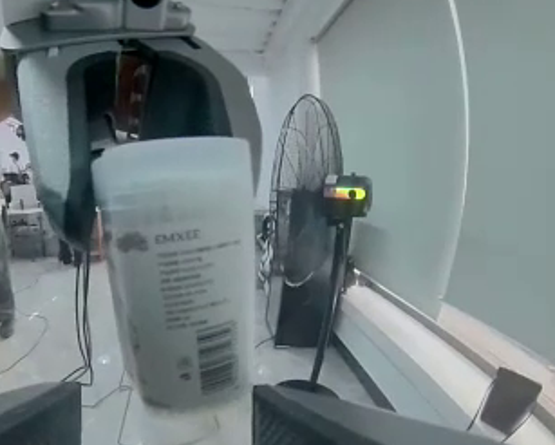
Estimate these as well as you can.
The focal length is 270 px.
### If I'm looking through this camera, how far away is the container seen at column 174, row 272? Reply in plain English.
Looks like 8.9 cm.

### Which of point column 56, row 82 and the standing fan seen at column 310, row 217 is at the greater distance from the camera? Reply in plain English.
The standing fan seen at column 310, row 217, I'd say.

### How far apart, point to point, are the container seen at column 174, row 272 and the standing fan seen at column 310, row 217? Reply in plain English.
167.0 cm

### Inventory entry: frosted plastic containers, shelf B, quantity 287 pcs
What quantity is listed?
287 pcs

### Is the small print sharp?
No, it's too blurry to read.

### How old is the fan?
The photo can't tell me how old the fan is.

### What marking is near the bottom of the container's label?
There is a barcode printed near the bottom of it.

